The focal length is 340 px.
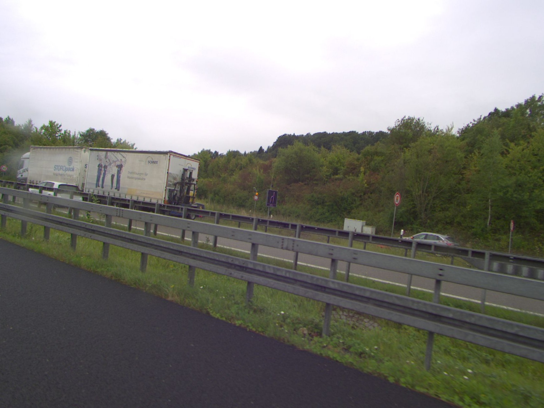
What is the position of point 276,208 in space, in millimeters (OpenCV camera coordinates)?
(789, 661, 53336)

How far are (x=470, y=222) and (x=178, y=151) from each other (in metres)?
27.2

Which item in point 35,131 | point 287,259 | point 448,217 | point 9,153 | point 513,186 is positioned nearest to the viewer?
point 287,259

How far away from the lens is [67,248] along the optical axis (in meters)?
8.01

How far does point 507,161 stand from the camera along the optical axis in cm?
2963

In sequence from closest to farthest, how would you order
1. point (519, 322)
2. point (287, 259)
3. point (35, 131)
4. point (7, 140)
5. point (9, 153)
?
point (519, 322), point (287, 259), point (9, 153), point (7, 140), point (35, 131)

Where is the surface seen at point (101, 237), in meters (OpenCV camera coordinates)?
(-3.51, 0.67, 6.83)

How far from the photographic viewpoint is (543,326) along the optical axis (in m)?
5.82

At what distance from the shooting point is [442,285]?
395cm

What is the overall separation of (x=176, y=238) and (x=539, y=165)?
32.4 metres

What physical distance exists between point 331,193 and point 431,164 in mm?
11934

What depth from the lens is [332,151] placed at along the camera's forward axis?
58.8 m

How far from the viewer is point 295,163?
56.7m

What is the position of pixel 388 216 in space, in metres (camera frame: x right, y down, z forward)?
(12.32, 1.29, 35.68)

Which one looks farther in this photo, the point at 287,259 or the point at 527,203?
the point at 527,203

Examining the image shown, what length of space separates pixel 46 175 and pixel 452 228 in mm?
35785

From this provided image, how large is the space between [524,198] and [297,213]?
27411mm

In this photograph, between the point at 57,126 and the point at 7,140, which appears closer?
the point at 7,140

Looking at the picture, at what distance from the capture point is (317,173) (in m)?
57.4

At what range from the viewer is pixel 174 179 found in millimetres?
18969

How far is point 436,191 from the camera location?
33.8 metres

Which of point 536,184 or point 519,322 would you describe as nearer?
point 519,322

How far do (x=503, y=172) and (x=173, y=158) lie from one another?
26.4m
